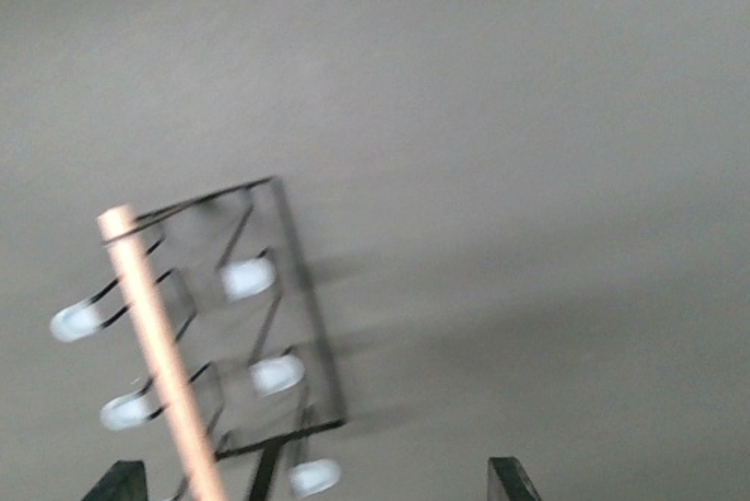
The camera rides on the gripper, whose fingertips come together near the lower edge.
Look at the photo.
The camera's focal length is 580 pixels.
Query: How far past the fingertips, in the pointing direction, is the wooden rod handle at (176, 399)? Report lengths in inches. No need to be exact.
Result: 6
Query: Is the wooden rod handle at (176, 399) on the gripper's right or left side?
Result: left
